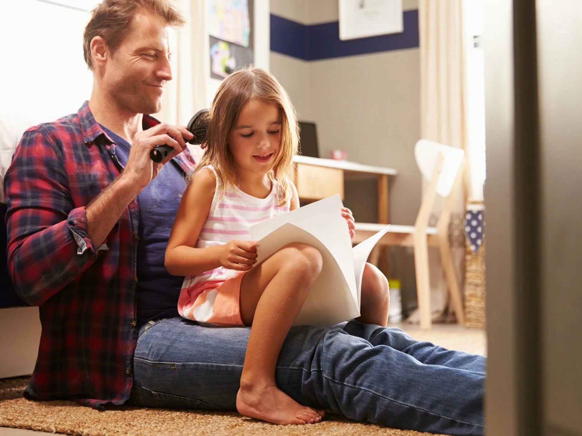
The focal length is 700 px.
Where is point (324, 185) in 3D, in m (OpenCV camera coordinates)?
(0.15, -0.15, 3.15)

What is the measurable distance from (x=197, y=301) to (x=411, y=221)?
2687mm

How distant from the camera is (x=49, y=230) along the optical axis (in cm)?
122

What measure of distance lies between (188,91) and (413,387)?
2142 millimetres

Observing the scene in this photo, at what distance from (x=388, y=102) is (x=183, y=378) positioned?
2967 mm

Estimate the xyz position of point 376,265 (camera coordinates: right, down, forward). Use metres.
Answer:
(0.45, 0.25, 3.69)

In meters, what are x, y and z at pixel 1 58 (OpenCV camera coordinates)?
(-1.02, -0.56, 2.44)

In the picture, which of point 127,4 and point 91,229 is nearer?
point 91,229

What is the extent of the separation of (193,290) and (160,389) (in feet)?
0.64

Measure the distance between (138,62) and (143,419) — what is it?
73 centimetres

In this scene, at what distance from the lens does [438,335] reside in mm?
2894

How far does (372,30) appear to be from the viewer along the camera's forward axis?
392 centimetres

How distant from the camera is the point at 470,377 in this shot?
3.24 feet

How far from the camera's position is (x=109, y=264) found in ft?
4.30

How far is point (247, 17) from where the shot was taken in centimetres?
354

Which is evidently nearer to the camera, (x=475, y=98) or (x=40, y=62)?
(x=40, y=62)

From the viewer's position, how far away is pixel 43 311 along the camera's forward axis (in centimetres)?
133

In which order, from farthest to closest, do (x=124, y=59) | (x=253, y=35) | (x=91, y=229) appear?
1. (x=253, y=35)
2. (x=124, y=59)
3. (x=91, y=229)

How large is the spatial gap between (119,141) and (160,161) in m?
0.24

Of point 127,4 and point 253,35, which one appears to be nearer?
point 127,4

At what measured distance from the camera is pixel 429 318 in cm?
305

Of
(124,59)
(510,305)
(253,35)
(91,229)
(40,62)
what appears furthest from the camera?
(253,35)

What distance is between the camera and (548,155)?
1.49 feet
